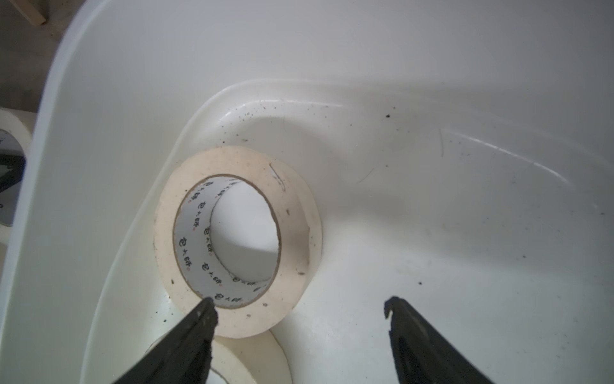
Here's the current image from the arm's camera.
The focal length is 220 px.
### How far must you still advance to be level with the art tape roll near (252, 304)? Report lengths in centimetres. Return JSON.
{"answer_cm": 2.6}

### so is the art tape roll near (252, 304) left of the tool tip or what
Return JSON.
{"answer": true}

